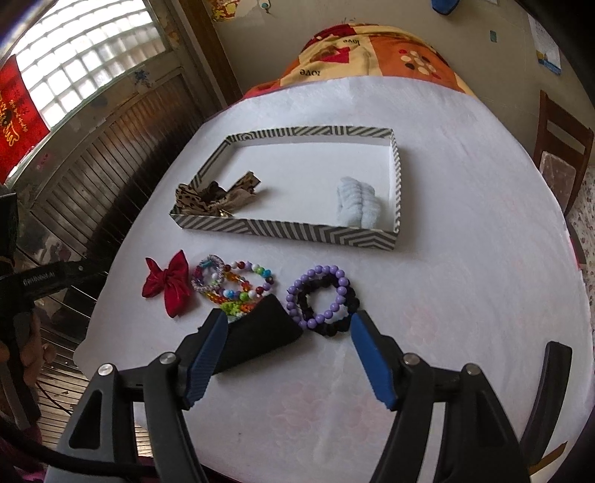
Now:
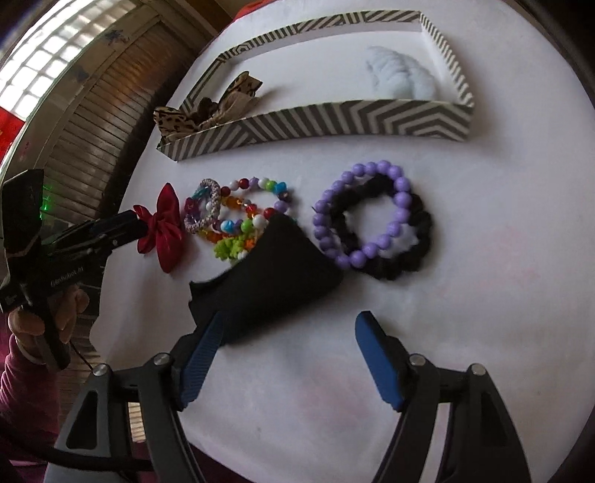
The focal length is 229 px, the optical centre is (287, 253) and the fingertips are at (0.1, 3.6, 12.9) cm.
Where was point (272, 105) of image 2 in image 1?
[266, 205]
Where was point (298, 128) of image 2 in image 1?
[283, 233]
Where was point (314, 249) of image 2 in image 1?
[288, 315]
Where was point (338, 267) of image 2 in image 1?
[300, 327]
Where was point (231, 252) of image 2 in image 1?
[231, 311]
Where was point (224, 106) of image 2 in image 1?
[229, 196]
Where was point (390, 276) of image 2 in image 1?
[330, 334]
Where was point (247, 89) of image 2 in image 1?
[248, 186]
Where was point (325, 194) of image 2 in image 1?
[295, 282]
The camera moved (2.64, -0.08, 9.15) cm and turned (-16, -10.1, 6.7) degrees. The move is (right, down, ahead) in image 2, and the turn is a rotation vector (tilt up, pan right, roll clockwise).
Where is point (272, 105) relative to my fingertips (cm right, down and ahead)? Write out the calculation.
Same point in image 1: (266, 205)
Lens distortion: too large to triangulate
Depth: about 20.7 cm
Right of the camera: about -1.6 cm
Down from the camera: about -15.9 cm
Offset = (right, down, depth) - fingertips = (-1.6, -15.9, 20.7) - (0.1, 3.6, 12.9) = (-1.7, -19.5, 7.8) cm
If I closed now, would that point be between the fingertips? no
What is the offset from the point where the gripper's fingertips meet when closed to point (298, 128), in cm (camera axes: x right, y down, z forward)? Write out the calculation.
Same point in image 1: (283, 233)
Lens distortion: too large to triangulate
Depth: about 16.3 cm
Right of the camera: about 0.8 cm
Down from the camera: about -10.0 cm
Offset = (right, down, depth) - fingertips = (0.8, -10.0, 16.3) - (0.1, 3.6, 12.9) = (0.7, -13.6, 3.4) cm
If I closed now, would that point be between the fingertips? no
